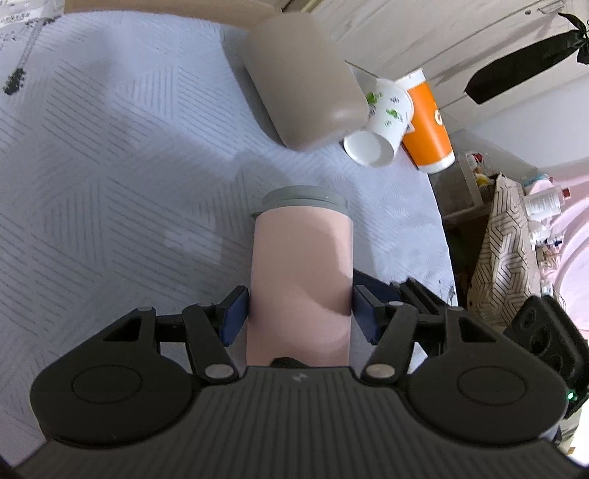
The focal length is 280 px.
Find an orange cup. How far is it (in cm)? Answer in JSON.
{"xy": [428, 145], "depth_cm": 32.3}
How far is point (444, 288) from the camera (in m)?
0.343
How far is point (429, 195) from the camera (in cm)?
37.3
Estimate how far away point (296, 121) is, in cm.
18.2
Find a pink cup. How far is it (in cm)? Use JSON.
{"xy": [301, 263], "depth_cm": 13.1}
